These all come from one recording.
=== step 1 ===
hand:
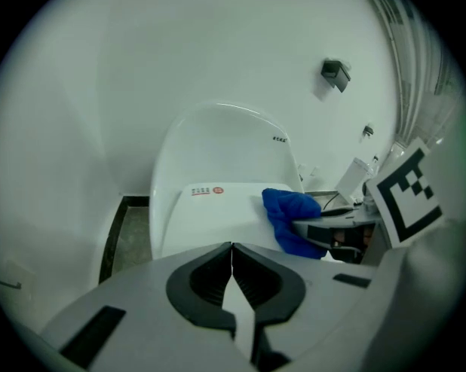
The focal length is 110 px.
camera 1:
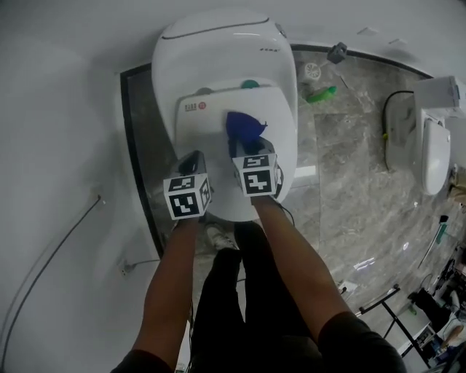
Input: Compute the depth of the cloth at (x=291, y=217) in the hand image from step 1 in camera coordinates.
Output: approximately 163mm
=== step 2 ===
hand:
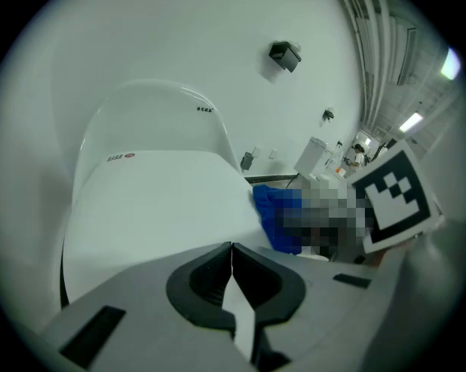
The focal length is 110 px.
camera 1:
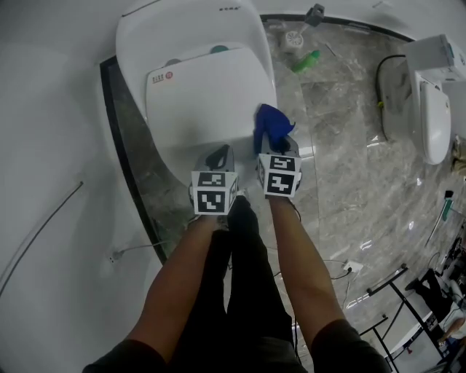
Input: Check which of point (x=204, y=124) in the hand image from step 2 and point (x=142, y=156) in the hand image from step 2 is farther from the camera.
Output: point (x=204, y=124) in the hand image from step 2
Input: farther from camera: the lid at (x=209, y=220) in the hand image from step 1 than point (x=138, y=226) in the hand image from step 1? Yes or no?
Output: no
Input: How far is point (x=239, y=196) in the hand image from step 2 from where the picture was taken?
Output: approximately 237mm
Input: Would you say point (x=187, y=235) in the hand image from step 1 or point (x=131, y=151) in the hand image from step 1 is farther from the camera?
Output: point (x=131, y=151) in the hand image from step 1
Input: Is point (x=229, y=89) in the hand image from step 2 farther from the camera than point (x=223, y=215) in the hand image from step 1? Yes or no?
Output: yes
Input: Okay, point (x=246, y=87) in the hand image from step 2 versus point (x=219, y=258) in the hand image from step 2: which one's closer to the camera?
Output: point (x=219, y=258) in the hand image from step 2
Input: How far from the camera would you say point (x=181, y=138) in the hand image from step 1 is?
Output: approximately 200mm
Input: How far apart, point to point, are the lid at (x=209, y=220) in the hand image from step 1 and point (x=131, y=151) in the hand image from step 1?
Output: approximately 547mm
